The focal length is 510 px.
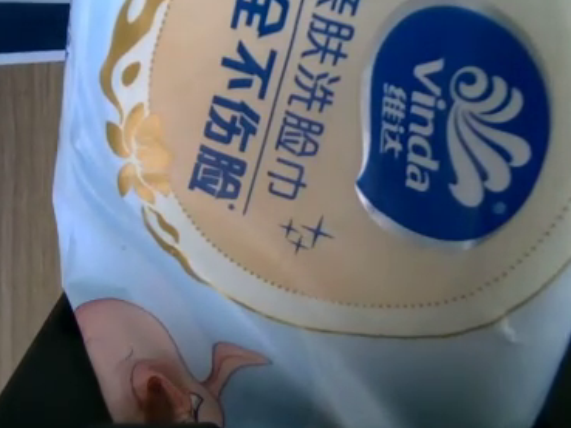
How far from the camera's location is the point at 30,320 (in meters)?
0.234

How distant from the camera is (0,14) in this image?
16.6 centimetres

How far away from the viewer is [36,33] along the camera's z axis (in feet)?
0.588

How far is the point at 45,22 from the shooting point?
7.11 inches

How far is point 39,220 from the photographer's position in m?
0.214

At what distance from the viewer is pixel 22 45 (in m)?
0.176

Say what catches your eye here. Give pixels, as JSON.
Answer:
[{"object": "pack", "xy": [369, 193]}]

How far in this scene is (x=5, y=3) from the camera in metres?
0.167
